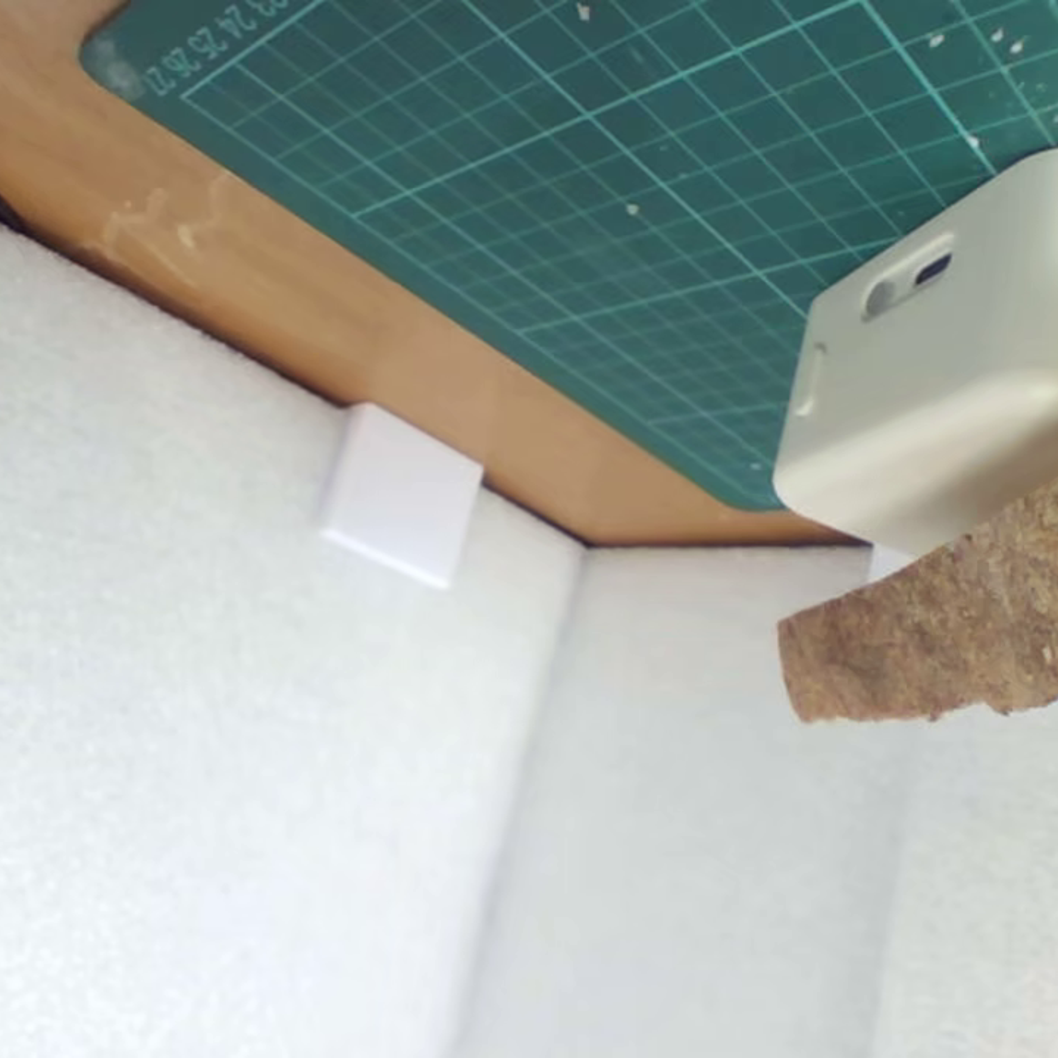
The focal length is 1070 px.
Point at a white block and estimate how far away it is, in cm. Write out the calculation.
Position in the image: (400, 494)
Edge pixels: (379, 559), (421, 433)
Size in pixels = sqrt((421 - 379)^2 + (559 - 433)^2) = 133 px
Physical size ≈ 6.4 cm
Depth = focal length * physical size / size in pixels = 1070 * 6.4 / 133 = 51.5 cm
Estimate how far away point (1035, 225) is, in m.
0.230
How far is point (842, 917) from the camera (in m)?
0.427
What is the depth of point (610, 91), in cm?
25.5
